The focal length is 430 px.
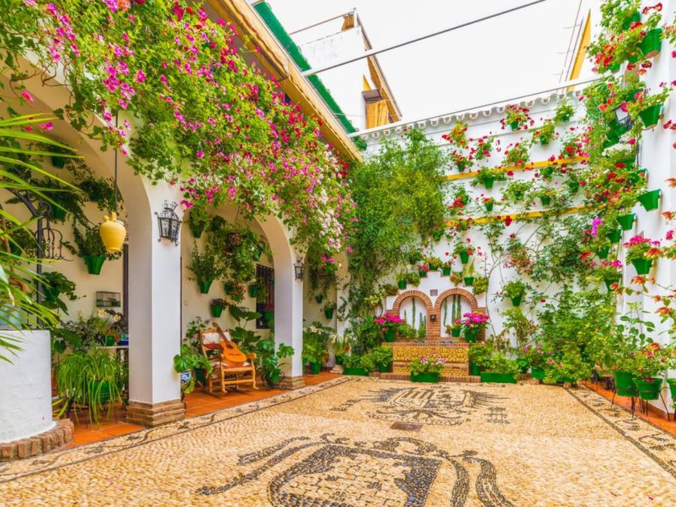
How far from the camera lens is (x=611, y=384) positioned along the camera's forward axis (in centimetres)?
665

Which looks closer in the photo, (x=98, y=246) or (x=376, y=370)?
(x=98, y=246)

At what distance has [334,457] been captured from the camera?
323 cm

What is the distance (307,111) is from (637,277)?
5052 mm

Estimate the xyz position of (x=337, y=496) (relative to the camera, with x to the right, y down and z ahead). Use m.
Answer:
(0.00, 1.43, 2.53)

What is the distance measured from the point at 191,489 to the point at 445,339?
21.8ft

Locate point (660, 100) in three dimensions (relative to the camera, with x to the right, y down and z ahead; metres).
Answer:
(3.55, -1.69, 4.72)

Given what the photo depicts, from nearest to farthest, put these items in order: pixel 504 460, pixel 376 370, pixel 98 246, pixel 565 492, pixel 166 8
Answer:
1. pixel 565 492
2. pixel 504 460
3. pixel 166 8
4. pixel 98 246
5. pixel 376 370

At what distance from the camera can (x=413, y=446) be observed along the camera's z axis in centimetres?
355

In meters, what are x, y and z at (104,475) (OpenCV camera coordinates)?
(-1.54, 1.46, 2.83)

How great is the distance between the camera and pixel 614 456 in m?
3.34

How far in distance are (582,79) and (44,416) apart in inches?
350

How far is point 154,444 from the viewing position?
11.6 feet

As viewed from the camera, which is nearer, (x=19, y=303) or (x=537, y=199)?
(x=19, y=303)

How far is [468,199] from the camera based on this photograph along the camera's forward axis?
28.9 ft

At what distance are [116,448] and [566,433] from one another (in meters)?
3.98

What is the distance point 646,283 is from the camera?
522 cm

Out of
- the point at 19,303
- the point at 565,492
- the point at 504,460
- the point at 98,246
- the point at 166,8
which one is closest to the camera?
the point at 19,303

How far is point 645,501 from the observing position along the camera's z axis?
8.20 ft

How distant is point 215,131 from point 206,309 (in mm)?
3743

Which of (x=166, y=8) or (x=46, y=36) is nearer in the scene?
(x=46, y=36)

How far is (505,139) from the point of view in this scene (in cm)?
879

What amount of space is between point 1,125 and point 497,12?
20.1 feet
